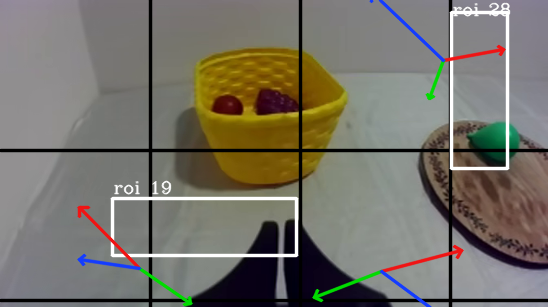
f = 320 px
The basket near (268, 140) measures 6.5 inches across.
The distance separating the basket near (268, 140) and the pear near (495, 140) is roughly 13.9 inches.
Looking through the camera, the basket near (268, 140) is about 13.6 inches away.
